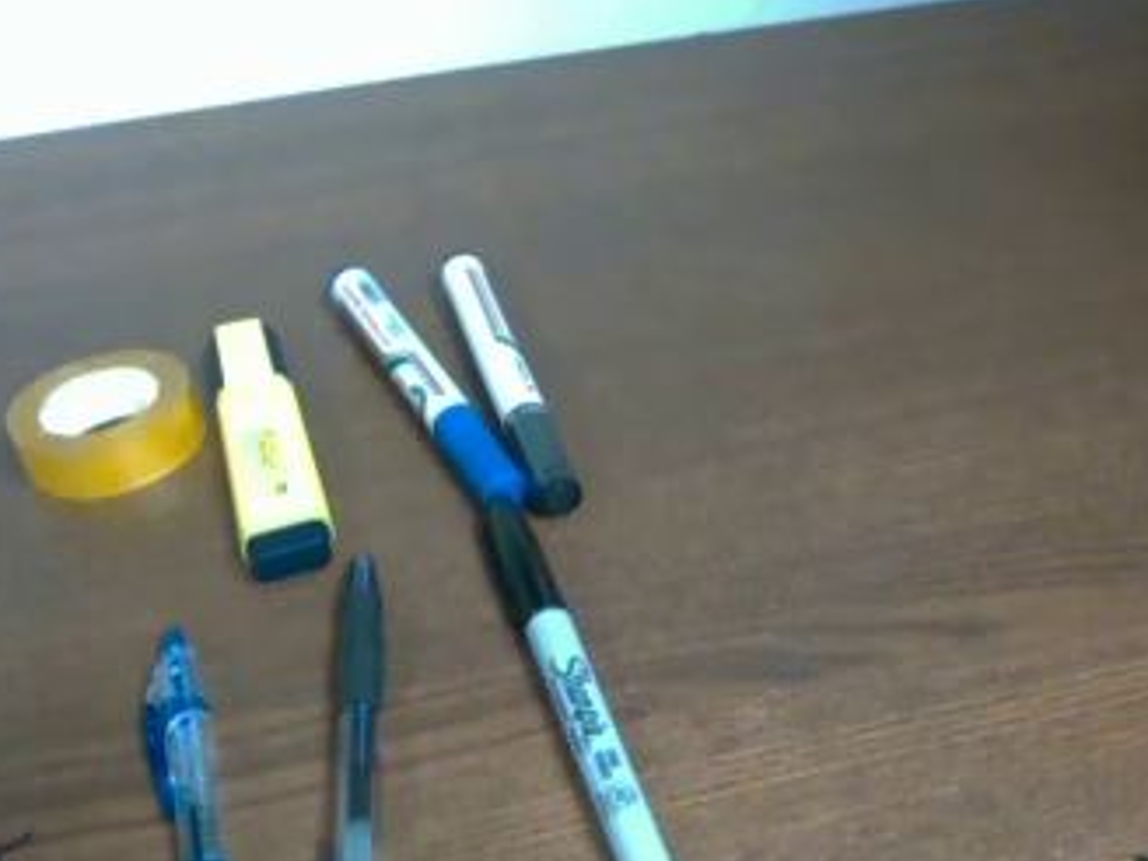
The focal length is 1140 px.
Calculate the distance from the blue pen near <180, 719> to the yellow highlighter near <257, 404>. 12 cm
Calculate the distance from the blue marker near <491, 474> to the yellow tape roll near <110, 425>. 13 cm
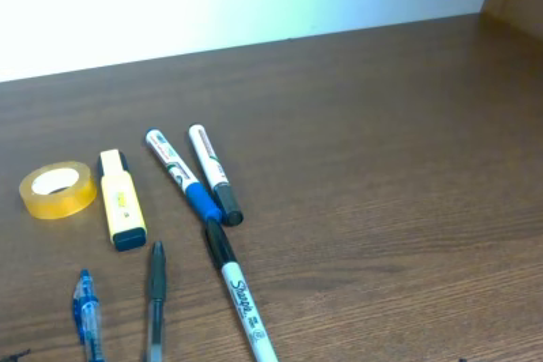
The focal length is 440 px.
Calculate the distance from the blue marker near <202, 203> to the blue pen near <87, 308>. 11 cm
Calculate the distance from the yellow tape roll near <56, 189> to the yellow highlighter near <127, 225>. 8 cm
